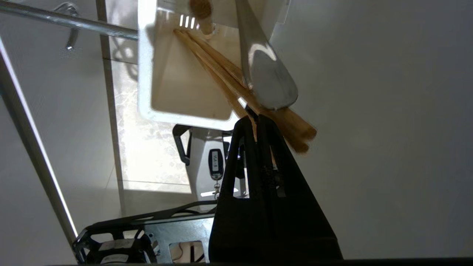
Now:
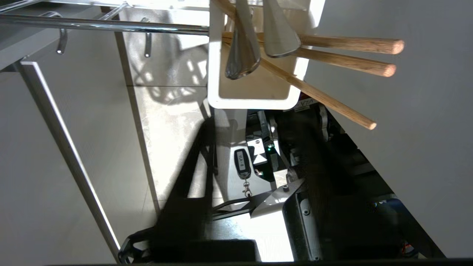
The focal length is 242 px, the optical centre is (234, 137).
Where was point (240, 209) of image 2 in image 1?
[206, 213]
